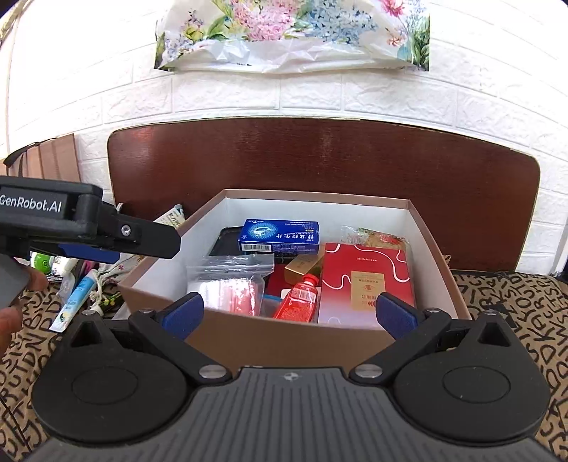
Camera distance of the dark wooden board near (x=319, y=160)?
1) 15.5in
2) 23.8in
1

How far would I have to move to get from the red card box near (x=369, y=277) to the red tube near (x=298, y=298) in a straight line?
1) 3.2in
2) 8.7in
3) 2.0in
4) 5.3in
1

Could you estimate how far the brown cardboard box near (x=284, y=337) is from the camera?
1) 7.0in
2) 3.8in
1

